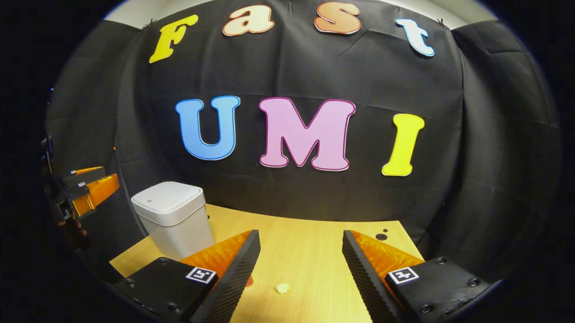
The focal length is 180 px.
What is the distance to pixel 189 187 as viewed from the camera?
1.695 ft

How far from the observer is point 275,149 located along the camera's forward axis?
686 millimetres

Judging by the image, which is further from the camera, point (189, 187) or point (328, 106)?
point (328, 106)

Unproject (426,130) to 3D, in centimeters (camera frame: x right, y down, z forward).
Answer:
(57.8, -14.4, 55.0)

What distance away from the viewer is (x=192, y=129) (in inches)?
27.67

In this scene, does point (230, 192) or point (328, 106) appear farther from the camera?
point (230, 192)

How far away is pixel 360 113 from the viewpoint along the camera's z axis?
0.595m

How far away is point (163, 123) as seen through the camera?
72.1cm

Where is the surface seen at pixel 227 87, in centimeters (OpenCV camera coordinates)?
(-25.7, -35.2, 65.0)

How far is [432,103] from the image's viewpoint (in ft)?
1.673

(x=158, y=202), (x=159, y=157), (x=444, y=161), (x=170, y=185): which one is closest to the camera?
(x=158, y=202)

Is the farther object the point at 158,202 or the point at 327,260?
the point at 327,260

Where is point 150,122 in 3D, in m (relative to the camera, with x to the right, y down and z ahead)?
(-0.772, -0.243, 0.736)

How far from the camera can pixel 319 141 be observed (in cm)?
64.5

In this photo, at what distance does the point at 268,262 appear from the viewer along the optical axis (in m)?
0.516

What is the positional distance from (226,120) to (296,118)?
288 mm

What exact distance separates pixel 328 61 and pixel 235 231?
88.3 centimetres

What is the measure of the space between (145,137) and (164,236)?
2.437 ft

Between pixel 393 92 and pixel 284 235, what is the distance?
79.9cm

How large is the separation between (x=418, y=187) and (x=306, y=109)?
632 millimetres

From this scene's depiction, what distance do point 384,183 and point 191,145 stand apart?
0.881 m

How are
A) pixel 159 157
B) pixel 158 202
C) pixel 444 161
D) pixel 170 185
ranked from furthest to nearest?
pixel 159 157
pixel 444 161
pixel 170 185
pixel 158 202

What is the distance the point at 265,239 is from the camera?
0.644 meters
